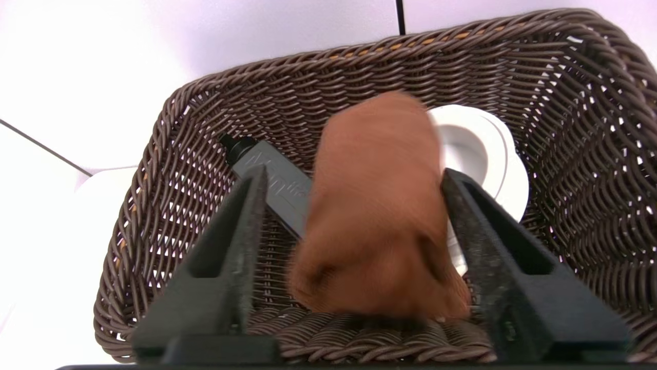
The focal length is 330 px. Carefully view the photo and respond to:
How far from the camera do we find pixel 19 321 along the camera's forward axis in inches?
12.63

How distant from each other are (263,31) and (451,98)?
141mm

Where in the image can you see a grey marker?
[271,180]

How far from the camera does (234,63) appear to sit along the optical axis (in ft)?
0.821

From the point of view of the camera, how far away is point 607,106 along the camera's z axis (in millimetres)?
173

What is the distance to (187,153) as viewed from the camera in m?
0.249

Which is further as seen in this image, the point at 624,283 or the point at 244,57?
the point at 244,57

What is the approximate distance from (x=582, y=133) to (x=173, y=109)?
0.887 feet

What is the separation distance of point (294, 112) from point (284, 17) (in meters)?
0.070

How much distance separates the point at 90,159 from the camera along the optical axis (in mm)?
384

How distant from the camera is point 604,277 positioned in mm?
170

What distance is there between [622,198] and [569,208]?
1.55 inches

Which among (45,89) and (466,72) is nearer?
(466,72)

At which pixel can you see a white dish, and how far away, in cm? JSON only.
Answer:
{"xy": [483, 153], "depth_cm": 21.7}

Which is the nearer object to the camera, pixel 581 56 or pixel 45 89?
pixel 581 56

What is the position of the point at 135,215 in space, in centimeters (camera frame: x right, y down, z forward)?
(-12.0, 2.0, 20.7)

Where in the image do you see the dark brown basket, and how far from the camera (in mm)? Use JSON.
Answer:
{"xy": [591, 153], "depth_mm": 186}

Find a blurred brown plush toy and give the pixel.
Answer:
(377,205)

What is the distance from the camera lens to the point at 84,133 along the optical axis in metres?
0.343

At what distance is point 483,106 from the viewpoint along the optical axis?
0.795ft

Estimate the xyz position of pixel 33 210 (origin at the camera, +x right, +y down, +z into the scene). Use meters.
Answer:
(-0.320, 0.031, 0.358)
